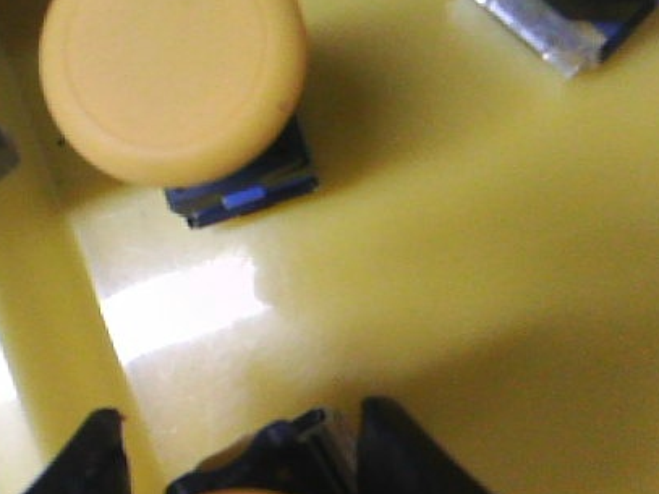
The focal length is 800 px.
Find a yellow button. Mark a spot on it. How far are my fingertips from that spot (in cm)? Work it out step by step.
Where the fingertips would meet: pixel (256, 469), depth: about 11.7 cm
Yellow button: pixel (174, 34), depth: about 11.1 cm
Ahead = object depth - fingertip depth = 11.1 - 11.7 = -0.6 cm
Right of the fingertips: about -1.2 cm
Down from the fingertips: about -6.2 cm
Distance = sqrt(ahead^2 + right^2 + down^2) = sqrt((-0.6)^2 + (-1.2)^2 + (-6.2)^2) = 6.3 cm
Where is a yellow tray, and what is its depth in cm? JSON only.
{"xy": [520, 256], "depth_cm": 17.5}
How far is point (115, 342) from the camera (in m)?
0.19
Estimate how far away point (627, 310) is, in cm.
17.2
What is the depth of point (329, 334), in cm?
18.0
